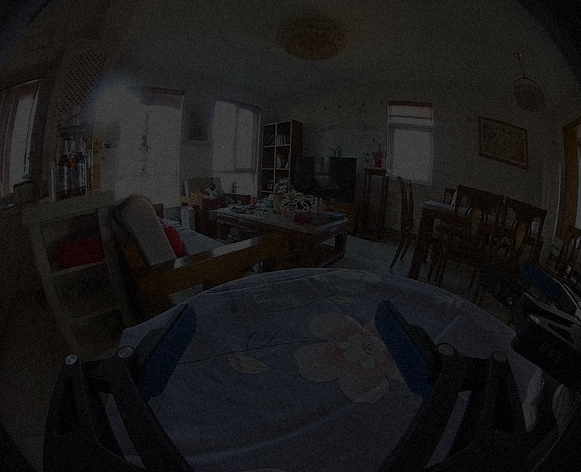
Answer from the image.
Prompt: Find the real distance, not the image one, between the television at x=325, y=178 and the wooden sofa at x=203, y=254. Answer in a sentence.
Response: The direct distance between the television at x=325, y=178 and the wooden sofa at x=203, y=254 works out to 3.17 m.

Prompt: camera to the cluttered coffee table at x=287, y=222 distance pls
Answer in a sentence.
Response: The z-distance from the camera to the cluttered coffee table at x=287, y=222 is 2.08 m.

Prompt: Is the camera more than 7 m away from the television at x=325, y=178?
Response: Nope

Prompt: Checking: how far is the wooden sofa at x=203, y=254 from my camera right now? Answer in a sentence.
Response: In camera coordinates, the wooden sofa at x=203, y=254 has a depth of 0.92 m.

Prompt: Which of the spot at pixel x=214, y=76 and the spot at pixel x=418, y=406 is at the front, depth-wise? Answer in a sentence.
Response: The nearer to the camera, of the spot at pixel x=214, y=76 and the spot at pixel x=418, y=406, is the spot at pixel x=418, y=406.

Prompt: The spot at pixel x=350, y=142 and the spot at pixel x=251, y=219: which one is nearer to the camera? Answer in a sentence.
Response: Of the spot at pixel x=350, y=142 and the spot at pixel x=251, y=219, the one in front from the camera's view is the spot at pixel x=251, y=219.

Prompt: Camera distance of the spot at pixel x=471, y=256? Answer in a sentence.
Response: In camera coordinates, the spot at pixel x=471, y=256 has a depth of 1.40 m.

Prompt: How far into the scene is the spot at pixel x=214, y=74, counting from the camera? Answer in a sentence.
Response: The distance from the camera to the spot at pixel x=214, y=74 comes out to 2.84 m.

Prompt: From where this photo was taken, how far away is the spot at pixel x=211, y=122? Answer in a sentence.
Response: The camera sees the spot at pixel x=211, y=122 at a depth of 3.29 m.

